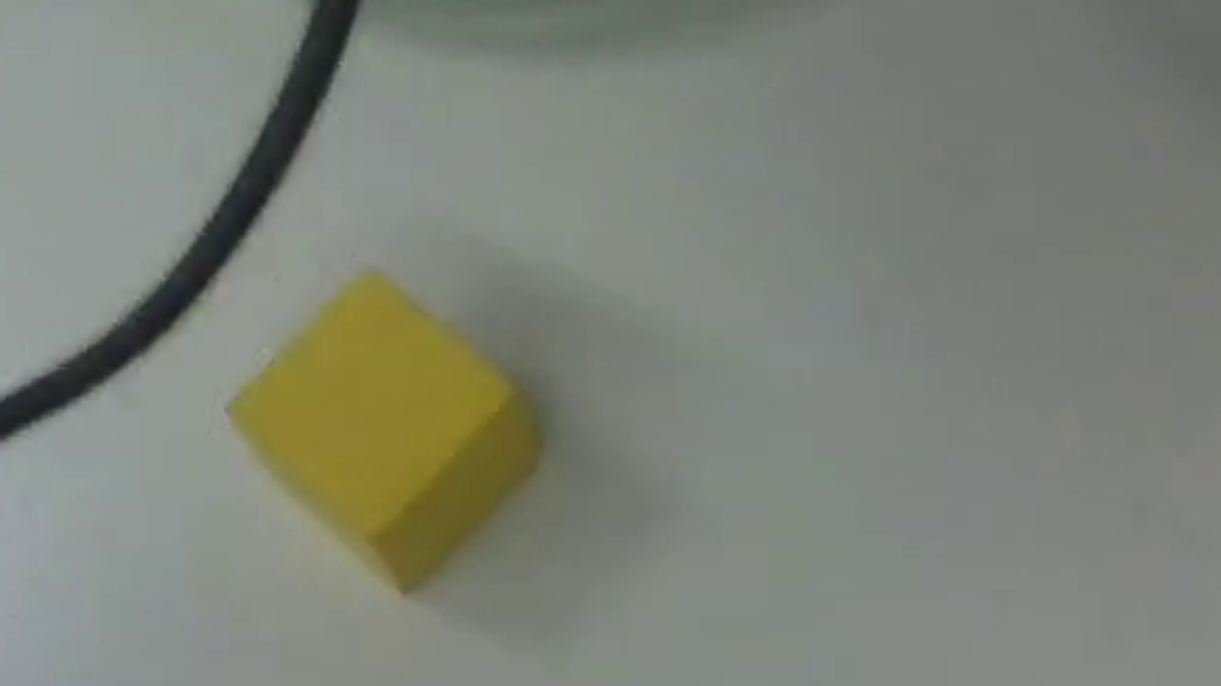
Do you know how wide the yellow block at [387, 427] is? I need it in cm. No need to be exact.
about 4 cm

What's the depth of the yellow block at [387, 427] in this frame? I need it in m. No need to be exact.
about 0.41 m

